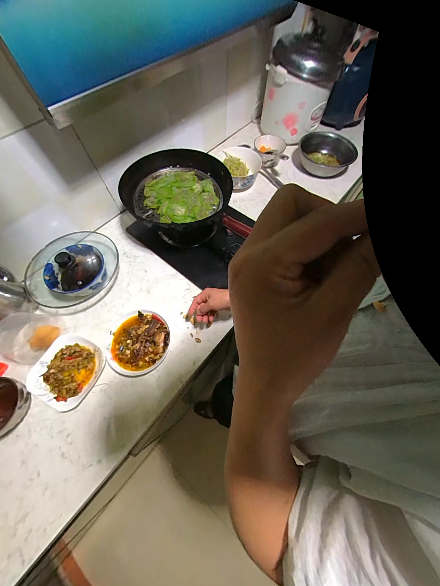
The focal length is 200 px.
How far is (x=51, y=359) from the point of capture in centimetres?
51.4

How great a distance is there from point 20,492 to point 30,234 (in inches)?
23.85

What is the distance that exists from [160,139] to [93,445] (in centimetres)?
93.4

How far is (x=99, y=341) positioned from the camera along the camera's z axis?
53.0cm

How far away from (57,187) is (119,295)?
1.108 feet

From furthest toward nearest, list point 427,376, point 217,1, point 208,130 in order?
point 208,130, point 217,1, point 427,376

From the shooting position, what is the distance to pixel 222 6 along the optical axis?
0.420 m

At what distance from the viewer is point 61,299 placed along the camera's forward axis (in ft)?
1.934

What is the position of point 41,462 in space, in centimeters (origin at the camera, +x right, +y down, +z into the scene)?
(-38.7, 36.7, 44.0)

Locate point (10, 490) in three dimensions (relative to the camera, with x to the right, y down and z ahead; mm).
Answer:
(-433, 409, 421)

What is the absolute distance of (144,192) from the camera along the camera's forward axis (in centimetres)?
62.4

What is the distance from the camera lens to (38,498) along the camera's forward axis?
0.415 metres

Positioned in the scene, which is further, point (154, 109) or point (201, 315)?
point (154, 109)

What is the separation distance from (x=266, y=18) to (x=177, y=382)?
1.077 meters

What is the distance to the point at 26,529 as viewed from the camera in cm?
39.6

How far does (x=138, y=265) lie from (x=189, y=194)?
0.898 ft

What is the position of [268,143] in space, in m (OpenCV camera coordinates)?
(0.204, -0.634, 0.862)

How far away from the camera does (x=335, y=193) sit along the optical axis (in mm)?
818

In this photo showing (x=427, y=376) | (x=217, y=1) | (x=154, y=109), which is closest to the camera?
(x=427, y=376)

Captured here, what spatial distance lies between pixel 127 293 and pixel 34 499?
473 millimetres

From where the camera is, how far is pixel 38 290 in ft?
1.998

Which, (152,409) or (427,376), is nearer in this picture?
(427,376)

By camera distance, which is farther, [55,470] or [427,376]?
[55,470]
